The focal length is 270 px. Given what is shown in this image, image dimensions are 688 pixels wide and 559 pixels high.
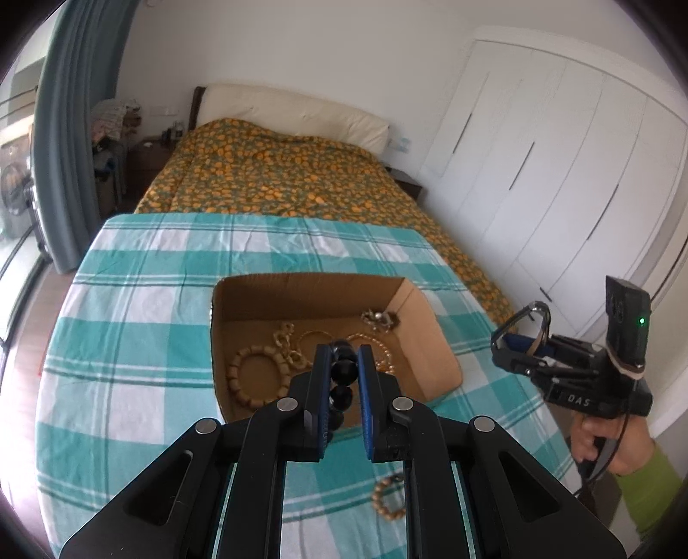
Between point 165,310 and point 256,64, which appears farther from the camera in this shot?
point 256,64

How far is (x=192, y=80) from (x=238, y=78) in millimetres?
375

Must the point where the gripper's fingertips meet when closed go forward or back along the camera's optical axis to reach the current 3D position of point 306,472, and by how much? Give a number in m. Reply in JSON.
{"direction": "forward", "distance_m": 0.111}

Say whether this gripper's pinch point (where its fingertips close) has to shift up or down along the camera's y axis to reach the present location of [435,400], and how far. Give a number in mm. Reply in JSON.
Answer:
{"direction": "down", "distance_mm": 100}

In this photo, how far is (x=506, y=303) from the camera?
1232 millimetres

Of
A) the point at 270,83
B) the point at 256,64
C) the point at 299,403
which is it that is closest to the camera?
the point at 299,403

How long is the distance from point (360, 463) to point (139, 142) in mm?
2457

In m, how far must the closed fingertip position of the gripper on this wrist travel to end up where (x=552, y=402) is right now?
0.169

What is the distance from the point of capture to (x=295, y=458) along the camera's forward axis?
65 mm

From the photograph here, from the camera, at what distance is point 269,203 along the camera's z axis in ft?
4.040

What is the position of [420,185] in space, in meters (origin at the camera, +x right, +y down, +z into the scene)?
(0.773, -0.974, 2.410)

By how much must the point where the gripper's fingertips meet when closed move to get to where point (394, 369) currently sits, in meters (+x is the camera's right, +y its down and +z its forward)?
(0.080, 0.093, 0.253)

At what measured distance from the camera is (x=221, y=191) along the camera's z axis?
3.942 ft

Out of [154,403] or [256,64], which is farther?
[256,64]

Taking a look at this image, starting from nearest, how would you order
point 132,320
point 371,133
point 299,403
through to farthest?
point 299,403, point 132,320, point 371,133

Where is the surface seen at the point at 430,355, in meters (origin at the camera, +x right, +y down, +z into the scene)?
(0.131, 0.103, 0.366)

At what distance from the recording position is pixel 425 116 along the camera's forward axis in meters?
2.224

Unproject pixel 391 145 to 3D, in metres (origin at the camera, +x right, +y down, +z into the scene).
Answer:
(0.497, -1.402, 2.382)

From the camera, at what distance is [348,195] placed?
5.218ft

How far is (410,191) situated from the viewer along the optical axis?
2.447 m

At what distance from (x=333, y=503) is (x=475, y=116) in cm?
280.3

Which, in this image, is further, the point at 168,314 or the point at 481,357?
the point at 481,357

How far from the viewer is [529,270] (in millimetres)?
1636

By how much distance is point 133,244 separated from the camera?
397mm

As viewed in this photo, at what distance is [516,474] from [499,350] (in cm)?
19.2

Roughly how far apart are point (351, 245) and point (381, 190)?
4.576 feet

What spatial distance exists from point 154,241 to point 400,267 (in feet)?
1.771
